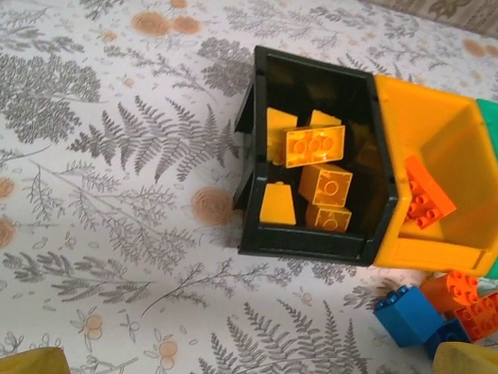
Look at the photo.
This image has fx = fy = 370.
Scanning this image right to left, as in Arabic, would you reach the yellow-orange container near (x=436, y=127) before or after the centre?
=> before
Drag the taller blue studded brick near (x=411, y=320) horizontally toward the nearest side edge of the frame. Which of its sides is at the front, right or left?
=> right
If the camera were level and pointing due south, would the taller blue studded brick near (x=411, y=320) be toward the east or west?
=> west
